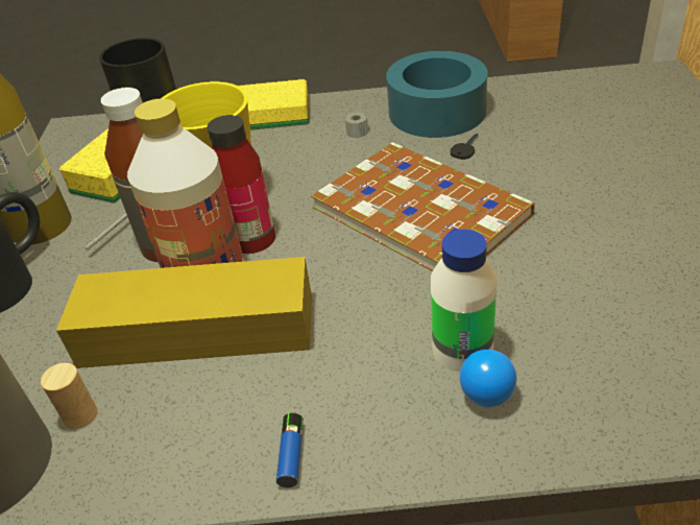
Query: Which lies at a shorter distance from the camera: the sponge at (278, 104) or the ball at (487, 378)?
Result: ball
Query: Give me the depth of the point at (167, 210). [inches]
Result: 21.6
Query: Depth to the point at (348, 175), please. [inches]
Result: 27.9
